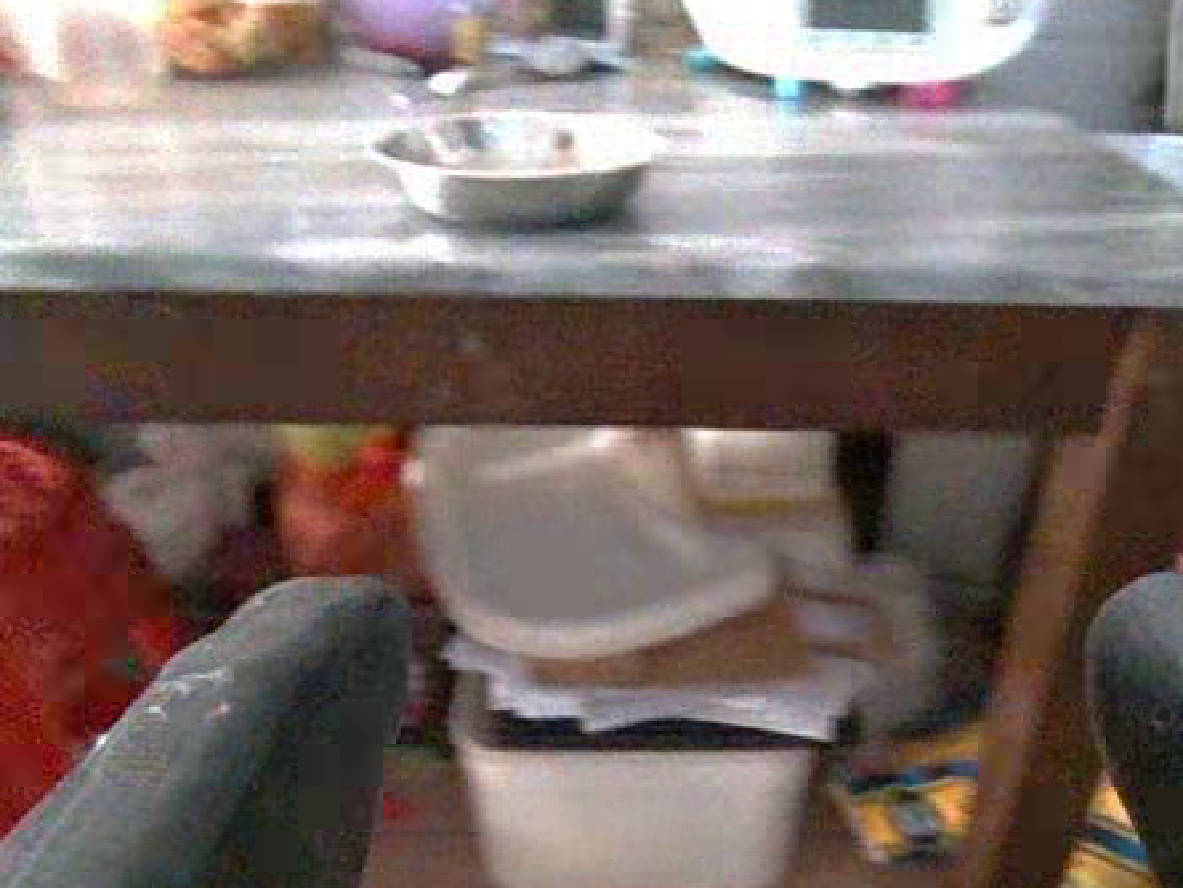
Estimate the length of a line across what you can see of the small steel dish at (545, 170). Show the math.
Real size ≈ 11.3 cm
Edges: (394, 170), (644, 170)
Size in pixels = 644 − 394 = 250 px
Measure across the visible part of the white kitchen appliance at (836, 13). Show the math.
Real size ≈ 26.4 cm
Edges: (689, 13), (1043, 13)
Size in pixels = 1043 − 689 = 354 px
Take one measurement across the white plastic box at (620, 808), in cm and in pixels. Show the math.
Real size ≈ 31.9 cm
Edges: (465, 778), (794, 843)
Size in pixels = √((794 − 465)² + (843 − 778)²) = 335 px
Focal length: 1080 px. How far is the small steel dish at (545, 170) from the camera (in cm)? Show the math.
Distance = focal length × real size ÷ size in pixels = 1080 × 11.3 ÷ 250 = 48.8 cm
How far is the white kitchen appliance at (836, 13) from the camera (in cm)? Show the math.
Distance = focal length × real size ÷ size in pixels = 1080 × 26.4 ÷ 354 = 80.5 cm
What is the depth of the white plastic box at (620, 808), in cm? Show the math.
Distance = focal length × real size ÷ size in pixels = 1080 × 31.9 ÷ 335 = 102.8 cm
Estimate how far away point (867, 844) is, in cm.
108.3
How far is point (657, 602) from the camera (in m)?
0.99
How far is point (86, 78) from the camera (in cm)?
71.0
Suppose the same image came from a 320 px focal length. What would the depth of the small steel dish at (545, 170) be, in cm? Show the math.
Distance = focal length × real size ÷ size in pixels = 320 × 11.3 ÷ 250 = 14.5 cm
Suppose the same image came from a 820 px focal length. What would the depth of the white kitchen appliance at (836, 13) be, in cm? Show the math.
Distance = focal length × real size ÷ size in pixels = 820 × 26.4 ÷ 354 = 61.2 cm
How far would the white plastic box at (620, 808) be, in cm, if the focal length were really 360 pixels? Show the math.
Distance = focal length × real size ÷ size in pixels = 360 × 31.9 ÷ 335 = 34.3 cm
